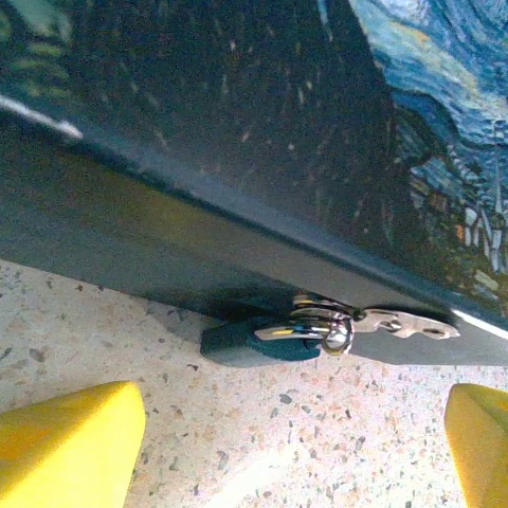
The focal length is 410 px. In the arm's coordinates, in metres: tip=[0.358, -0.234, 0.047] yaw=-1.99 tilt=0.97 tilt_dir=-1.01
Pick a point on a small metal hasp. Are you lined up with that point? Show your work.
Small metal hasp: pixel (403, 326)
Spot straight below the gripper: (218, 397)
Error right in the picture ≈ 0.006 m
Error up in the picture ≈ 0.016 m
Picture right, in the arm's axes = (cos(yaw), sin(yaw)) = (cos(-1.99), sin(-1.99)) = (-0.407, -0.913)
Picture up, in the arm's axes = (-sin(yaw), cos(yaw)) = (0.913, -0.407)
Move = error right × picture right + error up × picture up = 0.006 × (-0.407, -0.913) + 0.016 × (0.913, -0.407) = (0.012, -0.012) m
New position = tip + move = (0.358, -0.234) + (0.012, -0.012) = (0.370, -0.246) m
Length of the move = √(0.012² + (-0.012)²) = 0.017 m
Lined up (within 0.02 m)? 0.017 < 0.02, so yes
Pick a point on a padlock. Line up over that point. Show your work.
Padlock: pixel (254, 342)
Spot straight below the gripper: (218, 397)
Error right in the picture ≈ -0.005 m (as if seen from straight overhead; perspective puts the point's pixel right of the landing spot)
Error up in the picture ≈ 0.014 m
Picture right, in the arm's axes = (cos(yaw), sin(yaw)) = (cos(-1.99), sin(-1.99)) = (-0.407, -0.913)
Picture up, in the arm's axes = (-sin(yaw), cos(yaw)) = (0.913, -0.407)
Move = error right × picture right + error up × picture up = -0.005 × (-0.407, -0.913) + 0.014 × (0.913, -0.407) = (0.015, -0.001) m
New position = tip + move = (0.358, -0.234) + (0.015, -0.001) = (0.373, -0.235) m
Length of the move = √(0.015² + (-0.001)²) = 0.015 m
Already lined up (within 0.02 m)? 0.015 < 0.02, so yes
